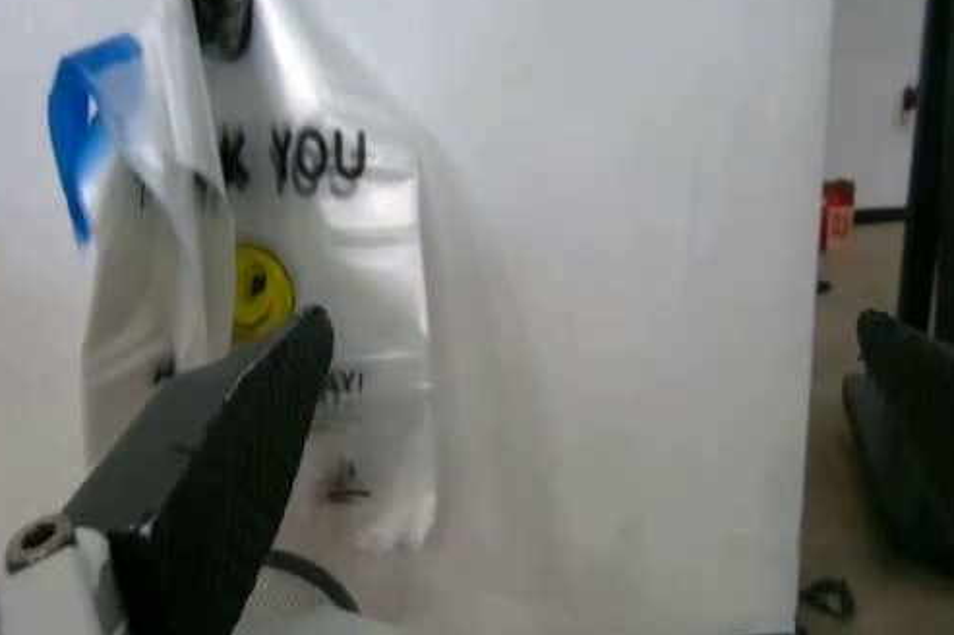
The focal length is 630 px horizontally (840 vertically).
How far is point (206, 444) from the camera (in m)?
0.08
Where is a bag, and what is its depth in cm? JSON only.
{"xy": [208, 161], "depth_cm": 43.8}
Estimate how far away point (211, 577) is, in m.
0.08
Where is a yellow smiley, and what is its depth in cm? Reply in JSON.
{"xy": [264, 283], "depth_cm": 51.7}
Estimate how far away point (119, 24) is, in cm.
51.3
